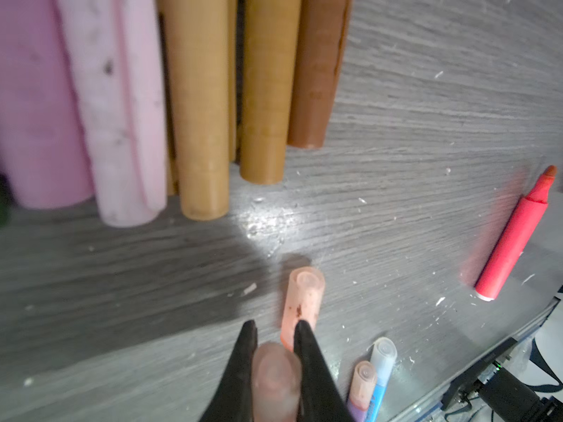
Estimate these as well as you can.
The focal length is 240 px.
How far left or right should I steer the arm to line up with the translucent pinkish cap at (275, 376)?
=> right by 1 millimeter
How far off is the translucent pinkish cap at (275, 376) from whoever took this picture?
1) 70 millimeters 2) 132 millimeters
=> 1
